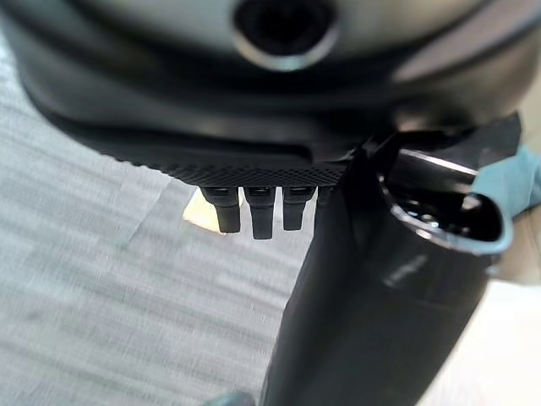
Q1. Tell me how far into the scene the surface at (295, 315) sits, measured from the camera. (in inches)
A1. ~3.4 inches

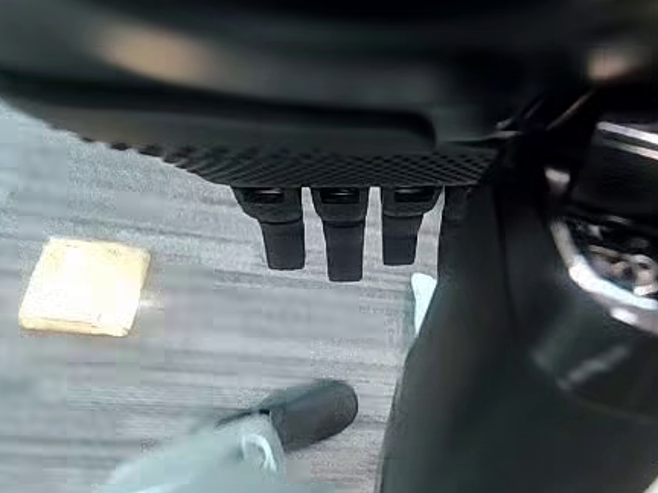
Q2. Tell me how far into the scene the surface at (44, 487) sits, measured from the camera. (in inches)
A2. ~22.2 inches

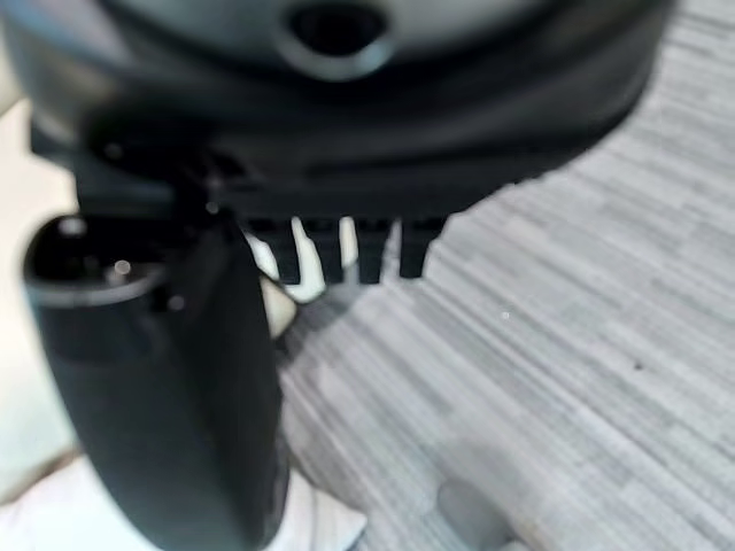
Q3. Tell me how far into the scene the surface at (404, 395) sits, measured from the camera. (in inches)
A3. ~24.9 inches

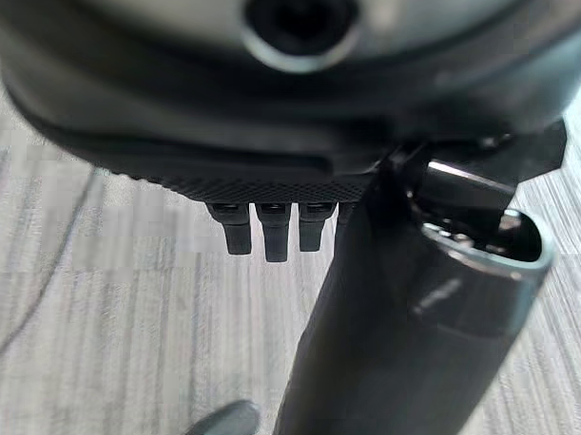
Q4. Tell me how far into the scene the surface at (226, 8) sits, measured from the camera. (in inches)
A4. ~1.8 inches

